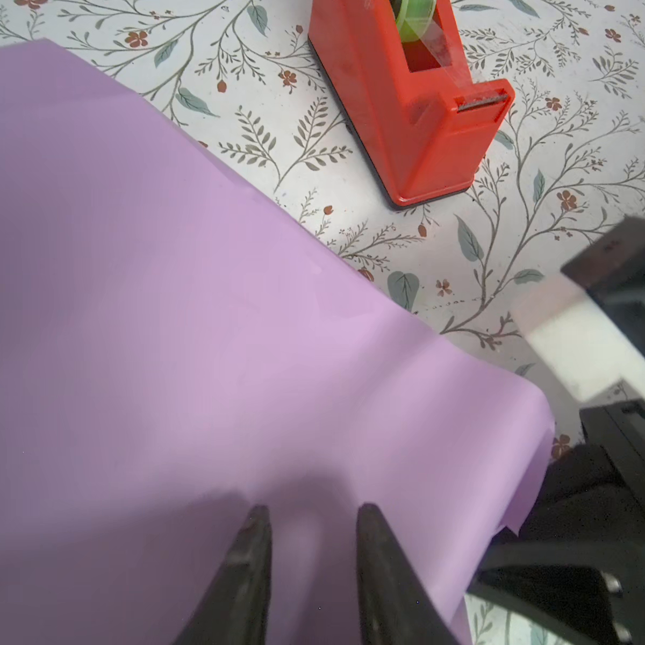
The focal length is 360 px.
Query: How long is a straight line from the fingertips to the lilac paper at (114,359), in millimetres? Just the number.
Result: 72
Query: Say how the jaws should travel, in their own frame, to arrive at the red tape dispenser. In millimetres, please. Just the number. Positive means left and down and forward.
Result: [-53, -91, 150]
